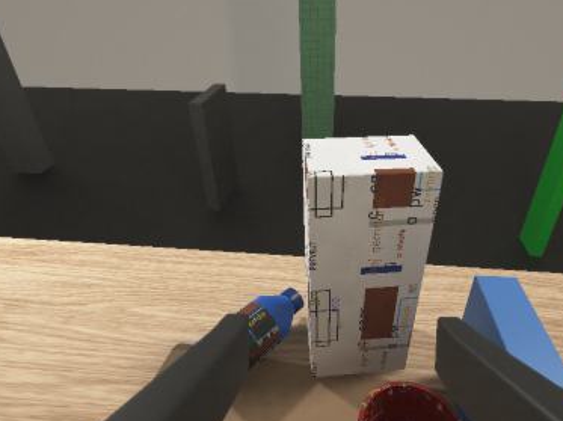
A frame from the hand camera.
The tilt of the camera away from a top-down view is 58 deg.
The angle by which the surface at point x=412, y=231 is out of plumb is 0 deg.
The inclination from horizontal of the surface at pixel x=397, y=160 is 0 deg.
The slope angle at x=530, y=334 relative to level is 0 deg.
